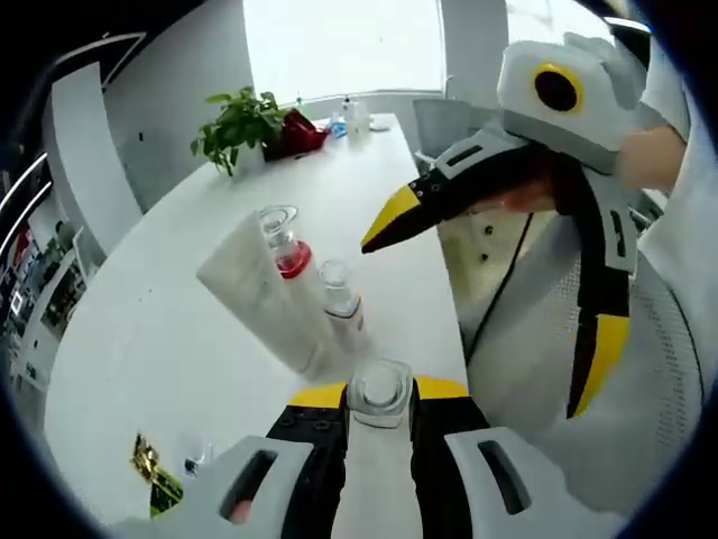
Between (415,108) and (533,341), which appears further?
(415,108)

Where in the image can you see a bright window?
[337,45]

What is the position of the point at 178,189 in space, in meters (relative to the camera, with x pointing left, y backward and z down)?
(0.924, -0.870, -0.398)

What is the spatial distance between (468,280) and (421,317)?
111.9 centimetres

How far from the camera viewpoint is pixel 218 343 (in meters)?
0.281

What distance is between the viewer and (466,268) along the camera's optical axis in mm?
1339

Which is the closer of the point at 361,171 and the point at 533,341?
the point at 533,341

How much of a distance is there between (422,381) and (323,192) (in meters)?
0.538

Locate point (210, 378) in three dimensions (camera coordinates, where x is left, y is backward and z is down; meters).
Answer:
(0.203, -0.241, 0.145)

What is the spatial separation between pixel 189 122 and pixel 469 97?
2.860 meters

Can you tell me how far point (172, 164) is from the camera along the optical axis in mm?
1975

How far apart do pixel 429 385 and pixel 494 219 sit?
1918 mm

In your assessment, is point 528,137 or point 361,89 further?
point 361,89

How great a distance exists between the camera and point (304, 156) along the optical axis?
2.684 ft

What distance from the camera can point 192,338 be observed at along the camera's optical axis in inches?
11.26

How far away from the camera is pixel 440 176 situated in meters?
0.130

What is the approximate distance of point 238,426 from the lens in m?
0.200

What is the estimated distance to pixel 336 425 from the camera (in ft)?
0.221
